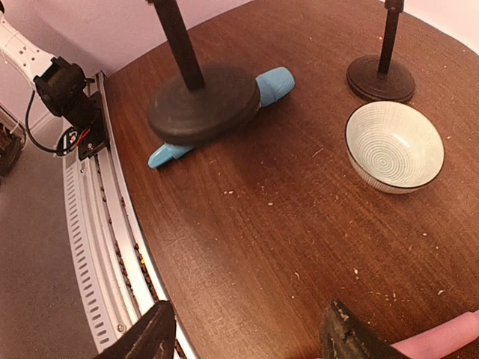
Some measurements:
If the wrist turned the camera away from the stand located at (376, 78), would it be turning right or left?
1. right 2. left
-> 2
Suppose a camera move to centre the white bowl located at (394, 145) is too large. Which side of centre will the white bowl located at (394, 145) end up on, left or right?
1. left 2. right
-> 1
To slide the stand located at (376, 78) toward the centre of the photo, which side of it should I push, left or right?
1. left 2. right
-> 2
